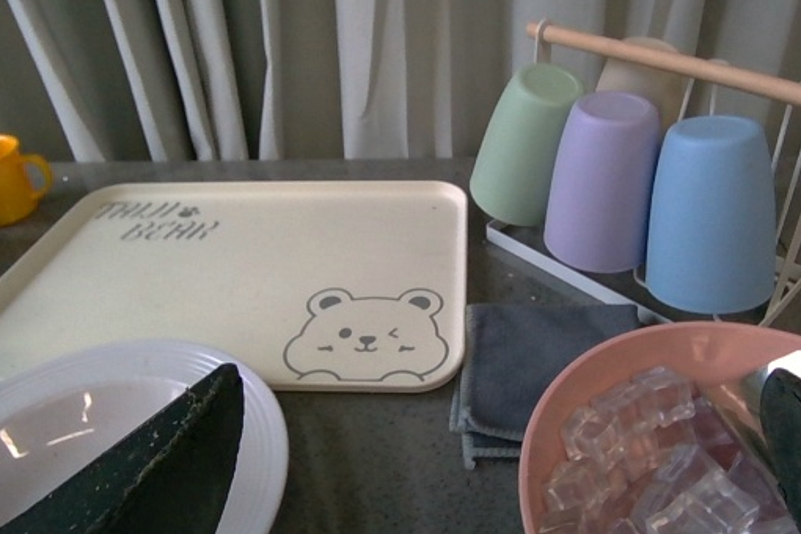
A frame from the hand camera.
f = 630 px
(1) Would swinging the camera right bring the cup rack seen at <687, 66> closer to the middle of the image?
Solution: yes
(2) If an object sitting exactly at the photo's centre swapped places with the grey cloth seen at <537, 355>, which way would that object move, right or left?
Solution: right
